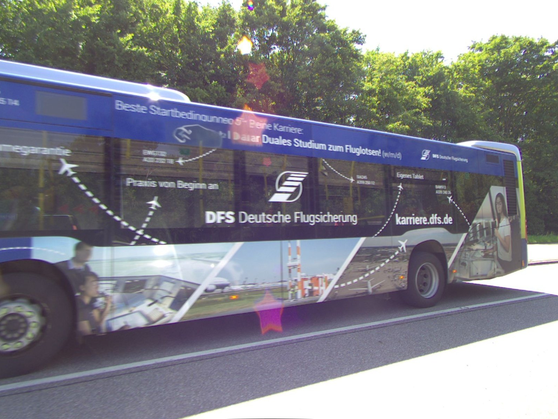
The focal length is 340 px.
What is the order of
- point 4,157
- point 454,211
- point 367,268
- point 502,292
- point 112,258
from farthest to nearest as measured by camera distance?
point 454,211 → point 502,292 → point 367,268 → point 112,258 → point 4,157

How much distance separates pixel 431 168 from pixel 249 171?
3425mm

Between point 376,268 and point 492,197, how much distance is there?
12.3 ft

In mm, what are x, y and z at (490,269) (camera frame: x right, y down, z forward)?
(4273, 1155, 7018)

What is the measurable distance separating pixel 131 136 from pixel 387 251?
412 centimetres

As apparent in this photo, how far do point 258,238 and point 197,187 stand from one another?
1.01 meters

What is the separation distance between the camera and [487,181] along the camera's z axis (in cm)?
823

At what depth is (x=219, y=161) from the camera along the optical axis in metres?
5.16

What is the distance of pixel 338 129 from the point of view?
17.3 ft

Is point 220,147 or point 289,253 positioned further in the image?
point 289,253

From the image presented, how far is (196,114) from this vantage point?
4.18 metres

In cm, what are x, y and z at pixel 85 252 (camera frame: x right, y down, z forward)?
(-199, 42, 348)

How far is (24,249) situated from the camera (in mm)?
3240

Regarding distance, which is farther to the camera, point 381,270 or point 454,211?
point 454,211

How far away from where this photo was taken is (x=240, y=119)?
4.49 m

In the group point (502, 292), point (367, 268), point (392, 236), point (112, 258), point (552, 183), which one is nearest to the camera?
point (112, 258)

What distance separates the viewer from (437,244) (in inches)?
278

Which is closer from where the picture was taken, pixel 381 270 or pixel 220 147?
pixel 220 147

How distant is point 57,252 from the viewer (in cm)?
336

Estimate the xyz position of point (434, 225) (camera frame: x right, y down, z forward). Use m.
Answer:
(2.77, 0.27, 6.17)

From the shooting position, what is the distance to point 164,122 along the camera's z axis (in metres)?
3.98

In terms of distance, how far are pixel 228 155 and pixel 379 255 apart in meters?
3.15

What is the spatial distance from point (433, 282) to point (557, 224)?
34.4 meters
